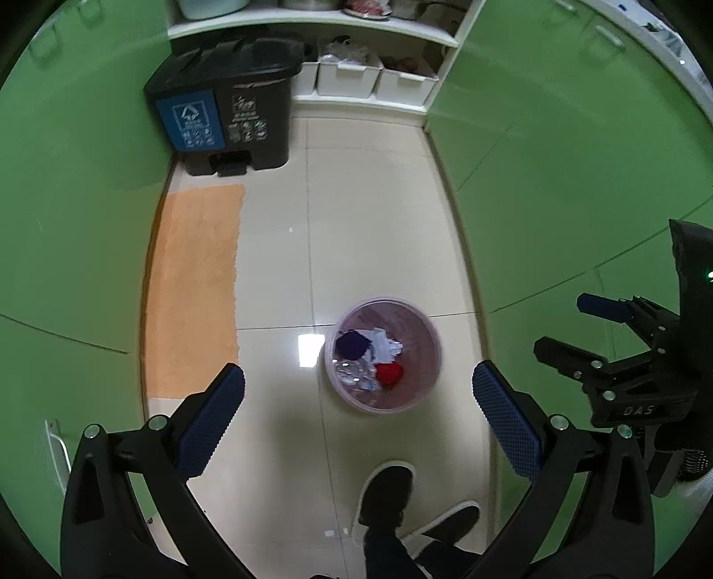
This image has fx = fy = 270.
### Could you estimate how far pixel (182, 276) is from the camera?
Maybe 631 millimetres.

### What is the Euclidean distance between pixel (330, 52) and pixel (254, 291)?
They're about 845 millimetres apart.

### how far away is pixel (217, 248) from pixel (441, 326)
It comes to 650 millimetres.

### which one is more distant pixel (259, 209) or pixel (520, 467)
The farther one is pixel (259, 209).

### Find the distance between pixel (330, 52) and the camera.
Pixel (330, 52) sits about 687 millimetres away.

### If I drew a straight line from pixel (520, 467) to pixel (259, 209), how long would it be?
Looks like 797 millimetres.

